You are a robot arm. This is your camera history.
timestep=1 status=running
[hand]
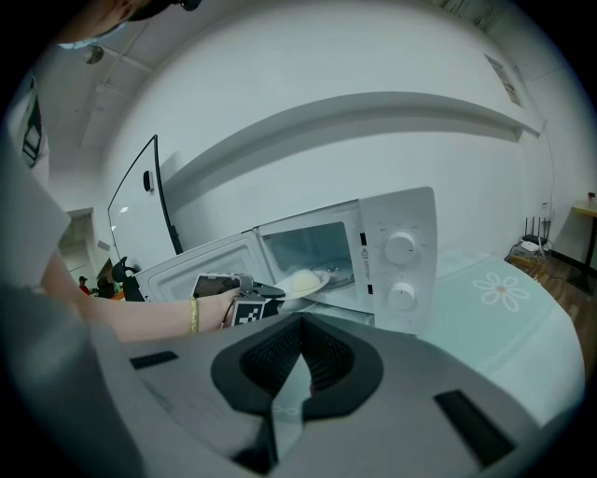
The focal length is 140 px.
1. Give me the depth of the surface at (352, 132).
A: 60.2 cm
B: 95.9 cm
A: 60.2 cm
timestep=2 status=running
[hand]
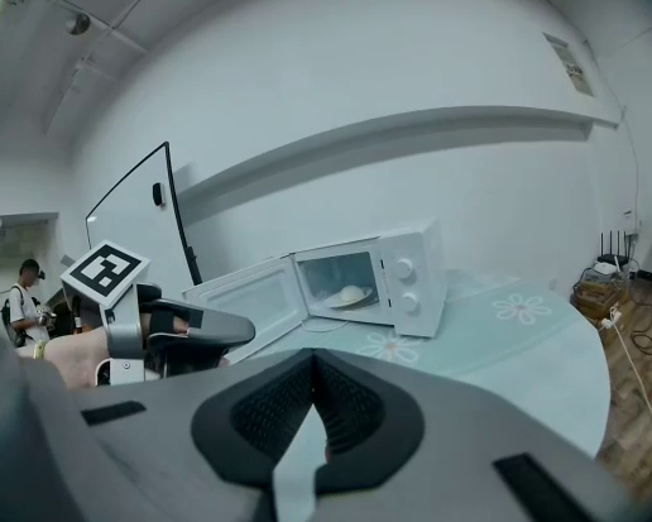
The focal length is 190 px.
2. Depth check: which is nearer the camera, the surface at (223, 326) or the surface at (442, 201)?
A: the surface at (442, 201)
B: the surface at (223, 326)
B: the surface at (223, 326)
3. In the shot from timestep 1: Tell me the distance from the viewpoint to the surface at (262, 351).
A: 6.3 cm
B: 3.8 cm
A: 6.3 cm
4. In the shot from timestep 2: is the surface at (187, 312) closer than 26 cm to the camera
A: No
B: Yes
B: Yes
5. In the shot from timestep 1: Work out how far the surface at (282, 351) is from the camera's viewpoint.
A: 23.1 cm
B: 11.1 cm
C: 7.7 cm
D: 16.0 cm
C: 7.7 cm
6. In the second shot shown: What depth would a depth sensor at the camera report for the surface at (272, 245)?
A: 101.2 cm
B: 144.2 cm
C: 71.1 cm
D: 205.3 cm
A: 101.2 cm
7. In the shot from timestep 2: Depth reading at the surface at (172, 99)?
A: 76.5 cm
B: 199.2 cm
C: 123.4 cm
A: 76.5 cm
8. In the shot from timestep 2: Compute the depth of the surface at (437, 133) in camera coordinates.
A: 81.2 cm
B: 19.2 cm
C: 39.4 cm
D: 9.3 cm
A: 81.2 cm
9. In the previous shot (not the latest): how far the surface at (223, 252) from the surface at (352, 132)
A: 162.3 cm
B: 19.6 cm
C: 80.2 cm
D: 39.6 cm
C: 80.2 cm
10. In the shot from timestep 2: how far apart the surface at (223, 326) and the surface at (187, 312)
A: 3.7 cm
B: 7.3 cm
A: 3.7 cm
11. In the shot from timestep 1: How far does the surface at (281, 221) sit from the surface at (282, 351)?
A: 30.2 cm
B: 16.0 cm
A: 30.2 cm
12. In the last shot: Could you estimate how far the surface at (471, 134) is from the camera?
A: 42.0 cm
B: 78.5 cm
B: 78.5 cm
